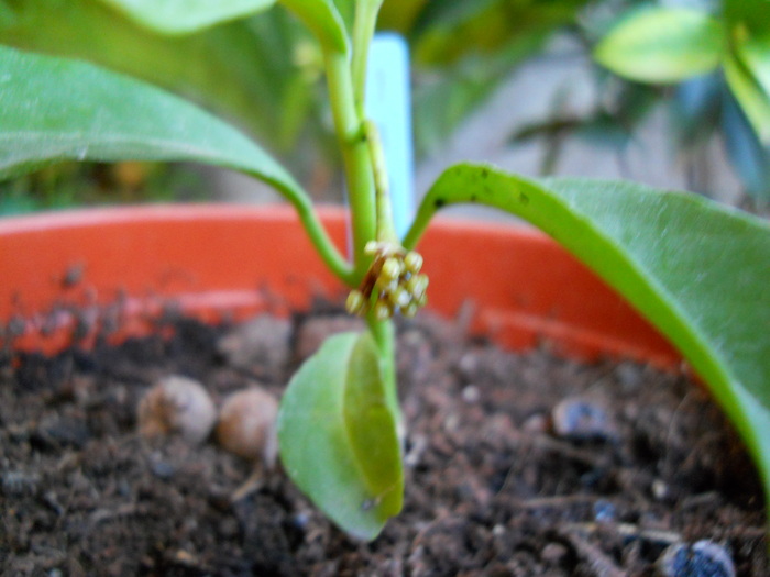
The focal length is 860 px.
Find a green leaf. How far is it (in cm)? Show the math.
Position in the image: (342, 435)
Opposite edges: (329, 339), (360, 536)
Size in the image = sqrt((360 - 329)^2 + (536 - 339)^2) = 199 px
Actual size ≈ 3.7 cm
Depth = focal length * actual size / size in the image = 860 * 3.7 / 199 = 16.0 cm
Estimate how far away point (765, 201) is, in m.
0.280
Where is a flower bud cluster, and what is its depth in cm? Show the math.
Position in the image: (389, 284)
Opposite edges: (362, 315), (417, 253)
Size in the image = sqrt((417 - 362)^2 + (315 - 253)^2) = 83 px
Actual size ≈ 1.3 cm
Depth = focal length * actual size / size in the image = 860 * 1.3 / 83 = 13.5 cm
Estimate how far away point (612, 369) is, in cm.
25.1
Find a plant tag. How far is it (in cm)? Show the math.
Position in the image: (393, 119)
Opposite edges: (384, 33), (404, 233)
Size in the image = sqrt((404 - 384)^2 + (233 - 33)^2) = 201 px
Actual size ≈ 5.5 cm
Depth = focal length * actual size / size in the image = 860 * 5.5 / 201 = 23.5 cm
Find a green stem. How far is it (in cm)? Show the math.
Position in the image: (353, 156)
Opposite edges: (338, 53), (362, 277)
Size in the image = sqrt((362 - 338)^2 + (277 - 53)^2) = 225 px
Actual size ≈ 4.2 cm
Depth = focal length * actual size / size in the image = 860 * 4.2 / 225 = 16.1 cm
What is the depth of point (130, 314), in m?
0.259
